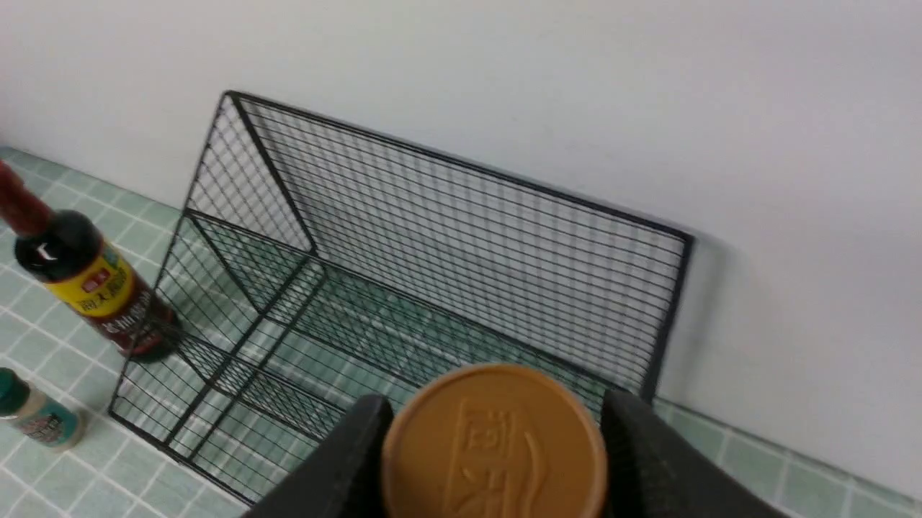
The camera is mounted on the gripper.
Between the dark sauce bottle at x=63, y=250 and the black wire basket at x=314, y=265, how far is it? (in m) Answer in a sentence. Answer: A straight line from the black wire basket at x=314, y=265 to the dark sauce bottle at x=63, y=250 would be 0.262 m long.
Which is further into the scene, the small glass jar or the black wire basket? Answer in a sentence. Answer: Between the black wire basket and the small glass jar, the one that lies farther from the camera is the black wire basket.
